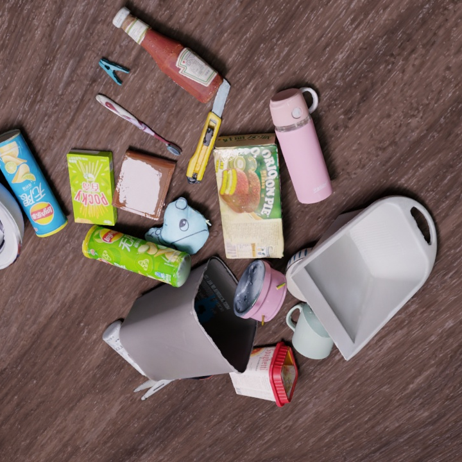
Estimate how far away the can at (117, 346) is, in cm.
137.2
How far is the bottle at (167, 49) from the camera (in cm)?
98.6
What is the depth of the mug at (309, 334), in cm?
123.2
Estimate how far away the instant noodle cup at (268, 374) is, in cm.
131.1
